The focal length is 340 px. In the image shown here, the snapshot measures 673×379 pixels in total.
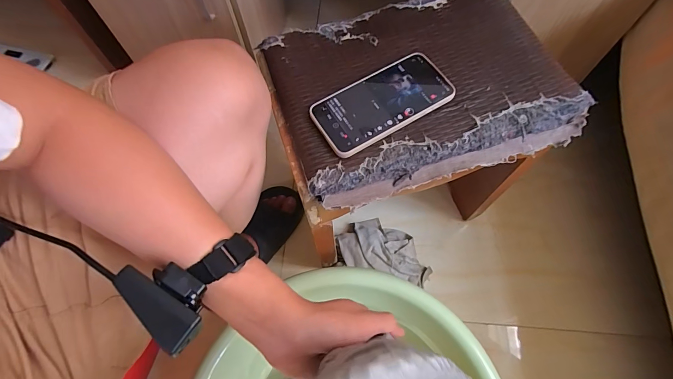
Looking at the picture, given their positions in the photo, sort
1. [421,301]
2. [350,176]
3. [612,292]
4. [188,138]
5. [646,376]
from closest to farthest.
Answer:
1. [188,138]
2. [350,176]
3. [421,301]
4. [646,376]
5. [612,292]

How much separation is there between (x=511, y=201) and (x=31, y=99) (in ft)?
2.818

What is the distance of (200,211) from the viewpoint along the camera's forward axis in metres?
0.286

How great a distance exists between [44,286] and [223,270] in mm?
185

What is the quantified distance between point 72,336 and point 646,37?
3.259 ft

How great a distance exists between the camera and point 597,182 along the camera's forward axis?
78.5cm

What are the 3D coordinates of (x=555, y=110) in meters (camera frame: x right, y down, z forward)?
(0.261, -0.094, 0.402)

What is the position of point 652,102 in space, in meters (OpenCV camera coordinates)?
(0.569, -0.157, 0.610)

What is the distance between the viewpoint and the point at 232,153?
34.1cm

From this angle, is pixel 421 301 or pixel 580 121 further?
pixel 421 301

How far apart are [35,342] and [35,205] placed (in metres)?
0.134

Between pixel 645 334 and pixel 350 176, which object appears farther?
pixel 645 334

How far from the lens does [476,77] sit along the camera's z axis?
1.384 feet

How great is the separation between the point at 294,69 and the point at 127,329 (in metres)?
0.371

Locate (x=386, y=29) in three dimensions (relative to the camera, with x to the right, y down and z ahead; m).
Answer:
(0.070, -0.222, 0.469)

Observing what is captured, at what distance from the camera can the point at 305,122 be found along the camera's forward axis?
1.329 feet

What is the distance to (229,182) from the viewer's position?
35.9 centimetres

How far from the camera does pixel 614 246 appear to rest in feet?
2.440

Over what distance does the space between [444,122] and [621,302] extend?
644 mm

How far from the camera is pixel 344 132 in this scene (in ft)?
1.267

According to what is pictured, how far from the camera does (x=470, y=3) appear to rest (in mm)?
487

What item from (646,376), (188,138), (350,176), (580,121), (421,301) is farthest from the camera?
(646,376)
